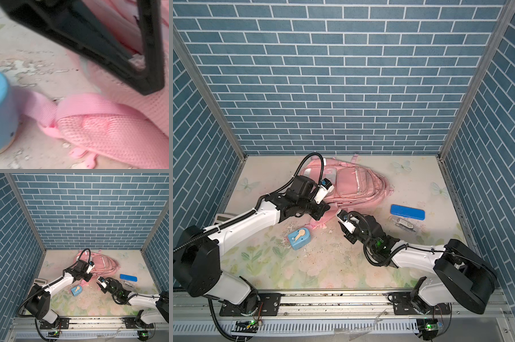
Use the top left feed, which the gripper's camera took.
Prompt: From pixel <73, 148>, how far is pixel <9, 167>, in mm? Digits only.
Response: 59

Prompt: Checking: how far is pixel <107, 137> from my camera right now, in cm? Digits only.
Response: 21.8

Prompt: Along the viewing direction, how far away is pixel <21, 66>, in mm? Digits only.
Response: 327

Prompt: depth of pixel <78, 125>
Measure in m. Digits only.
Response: 0.228

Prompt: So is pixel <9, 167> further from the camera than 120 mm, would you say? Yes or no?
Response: yes

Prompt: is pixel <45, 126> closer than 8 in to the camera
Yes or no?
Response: no

